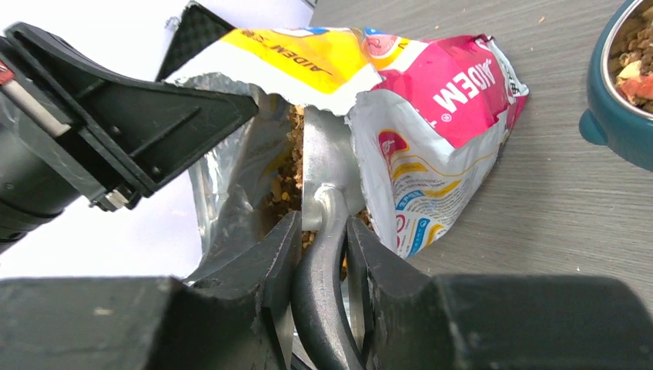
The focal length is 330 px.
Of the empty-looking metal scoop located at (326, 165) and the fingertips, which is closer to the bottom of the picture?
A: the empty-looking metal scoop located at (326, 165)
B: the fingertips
B
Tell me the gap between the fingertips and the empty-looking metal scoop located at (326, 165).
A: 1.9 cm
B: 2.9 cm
B
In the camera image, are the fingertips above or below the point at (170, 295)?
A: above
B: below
A
